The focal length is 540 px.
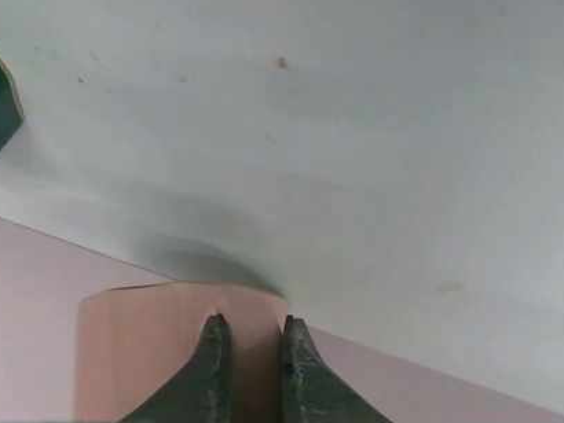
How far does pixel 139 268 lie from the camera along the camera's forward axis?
268 millimetres

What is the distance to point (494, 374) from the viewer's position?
0.599ft

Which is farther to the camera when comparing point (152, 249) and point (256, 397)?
point (152, 249)

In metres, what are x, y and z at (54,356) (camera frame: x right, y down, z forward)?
(-0.132, 0.084, 0.302)

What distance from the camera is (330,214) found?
141 mm

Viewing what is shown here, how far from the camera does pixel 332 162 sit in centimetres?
12.2

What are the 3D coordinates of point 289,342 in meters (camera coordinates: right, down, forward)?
(0.002, 0.029, 0.116)

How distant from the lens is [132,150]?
0.158 m

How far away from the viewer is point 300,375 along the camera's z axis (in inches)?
3.81

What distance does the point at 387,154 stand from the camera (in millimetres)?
111

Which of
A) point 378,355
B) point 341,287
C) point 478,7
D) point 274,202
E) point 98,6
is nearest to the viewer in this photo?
point 478,7

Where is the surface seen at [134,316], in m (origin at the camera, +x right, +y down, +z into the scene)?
(-0.045, 0.032, 0.161)

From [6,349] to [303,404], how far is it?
0.941 feet

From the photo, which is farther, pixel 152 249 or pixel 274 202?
pixel 152 249

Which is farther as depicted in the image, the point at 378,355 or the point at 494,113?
the point at 378,355

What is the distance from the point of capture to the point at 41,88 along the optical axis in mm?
150

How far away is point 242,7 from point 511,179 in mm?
58

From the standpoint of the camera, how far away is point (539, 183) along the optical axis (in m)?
0.100

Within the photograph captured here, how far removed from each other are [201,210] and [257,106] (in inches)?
2.50

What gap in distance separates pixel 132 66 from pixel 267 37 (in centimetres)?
4.0

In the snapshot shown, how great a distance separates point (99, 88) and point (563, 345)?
14.1cm

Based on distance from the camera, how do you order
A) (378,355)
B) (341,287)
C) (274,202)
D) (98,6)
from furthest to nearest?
(378,355), (341,287), (274,202), (98,6)
